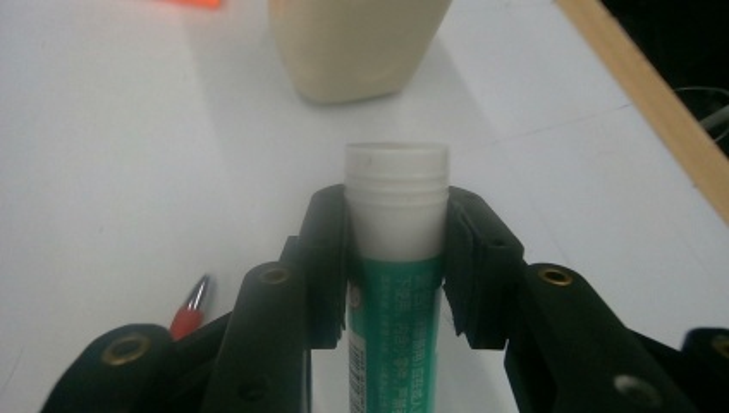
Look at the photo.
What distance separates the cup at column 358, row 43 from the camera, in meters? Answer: About 0.185m.
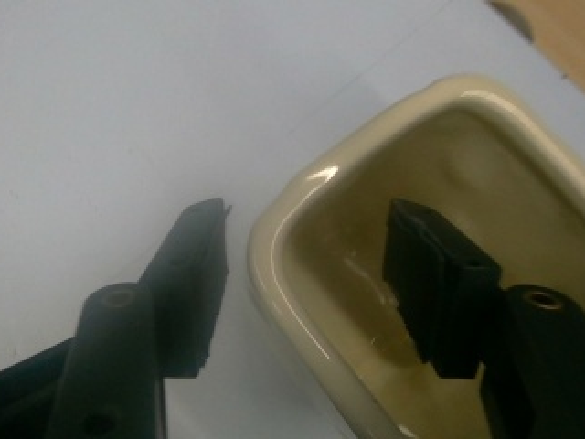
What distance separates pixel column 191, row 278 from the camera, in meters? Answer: About 0.077m.
